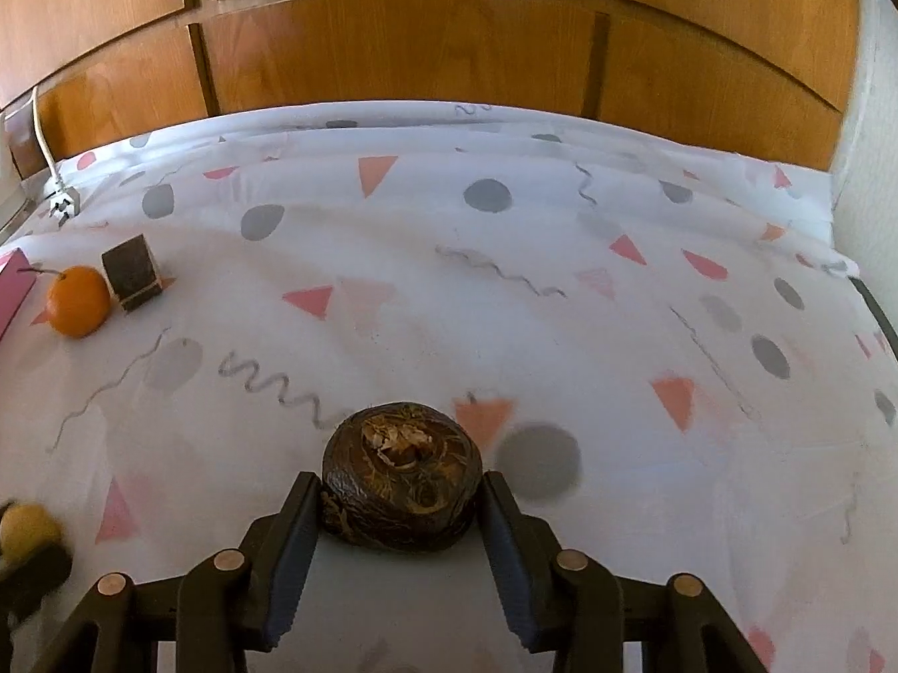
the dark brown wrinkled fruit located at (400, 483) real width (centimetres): 4.3
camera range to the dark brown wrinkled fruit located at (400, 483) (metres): 0.102
